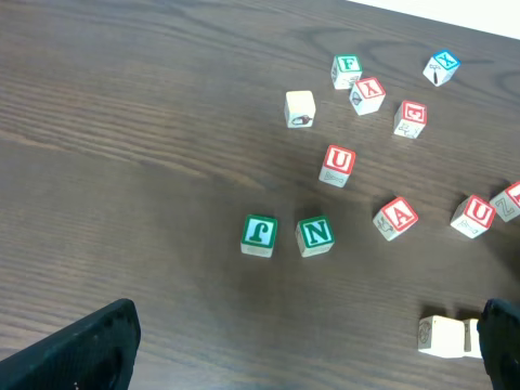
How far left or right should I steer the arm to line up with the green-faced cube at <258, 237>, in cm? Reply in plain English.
That's 4.4cm left.
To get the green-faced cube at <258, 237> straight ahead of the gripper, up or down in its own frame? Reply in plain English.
You'd move down.
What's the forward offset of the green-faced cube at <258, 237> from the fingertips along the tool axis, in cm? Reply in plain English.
Approximately 20.6cm.
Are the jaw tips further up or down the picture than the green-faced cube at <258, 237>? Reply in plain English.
In the picture, the jaw tips appear further down.
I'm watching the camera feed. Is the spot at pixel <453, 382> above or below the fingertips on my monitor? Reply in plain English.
In the photo, the spot at pixel <453, 382> is below the fingertips.
